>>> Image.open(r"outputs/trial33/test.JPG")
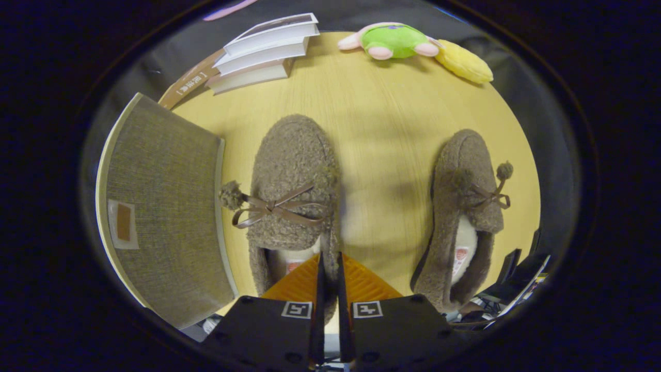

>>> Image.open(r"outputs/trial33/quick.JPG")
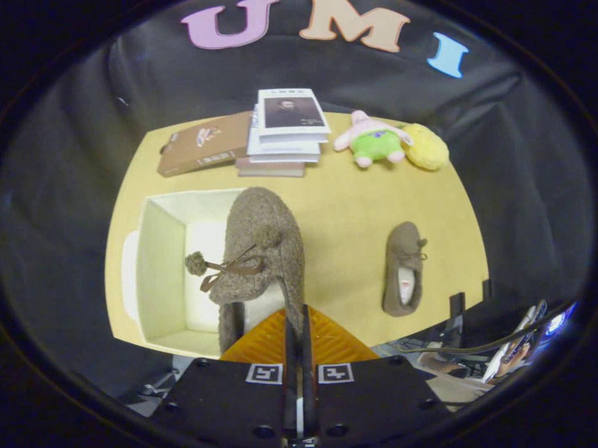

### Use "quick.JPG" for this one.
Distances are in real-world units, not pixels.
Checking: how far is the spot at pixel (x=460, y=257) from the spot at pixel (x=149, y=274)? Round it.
That's roughly 74 cm.

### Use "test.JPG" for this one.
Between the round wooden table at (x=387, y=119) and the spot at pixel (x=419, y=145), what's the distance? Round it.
I'd say 6 cm.

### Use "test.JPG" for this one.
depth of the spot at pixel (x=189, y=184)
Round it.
Approximately 13 cm.

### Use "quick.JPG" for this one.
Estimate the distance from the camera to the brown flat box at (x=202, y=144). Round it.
Its depth is about 47 cm.

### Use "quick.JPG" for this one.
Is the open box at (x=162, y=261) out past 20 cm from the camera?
yes

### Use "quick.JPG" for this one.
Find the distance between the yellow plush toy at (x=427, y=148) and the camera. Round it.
It's roughly 49 cm from the lens.

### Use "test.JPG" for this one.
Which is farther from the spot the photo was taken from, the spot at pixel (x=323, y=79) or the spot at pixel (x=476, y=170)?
The spot at pixel (x=323, y=79) is the farther one.

